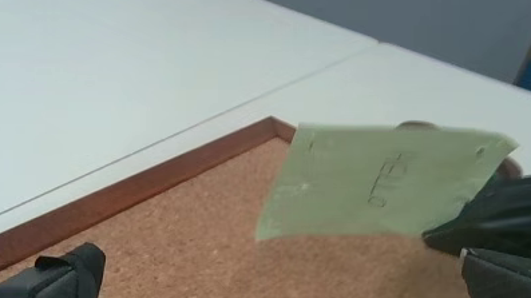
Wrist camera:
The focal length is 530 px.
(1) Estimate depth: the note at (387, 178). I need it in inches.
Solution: Looks like 6.9 inches.
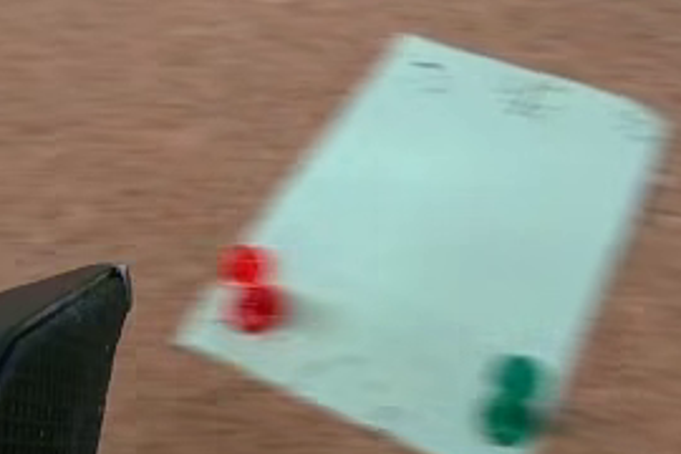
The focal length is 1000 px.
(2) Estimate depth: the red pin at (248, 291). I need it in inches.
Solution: Looks like 5.3 inches.
